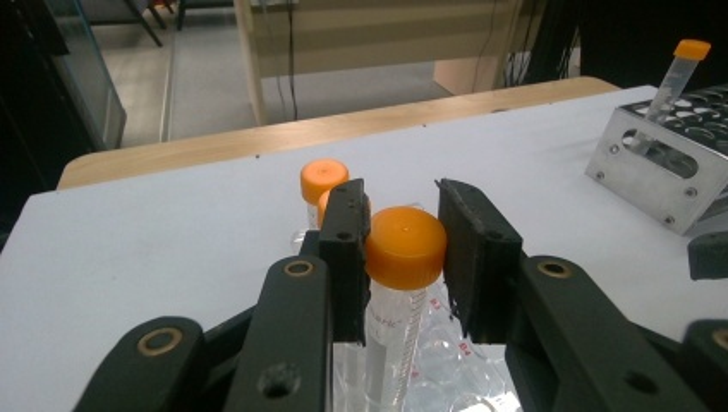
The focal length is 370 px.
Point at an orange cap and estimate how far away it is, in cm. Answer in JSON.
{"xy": [407, 237], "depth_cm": 9.2}
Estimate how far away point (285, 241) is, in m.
0.295
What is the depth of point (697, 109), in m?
0.329
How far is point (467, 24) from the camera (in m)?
1.580
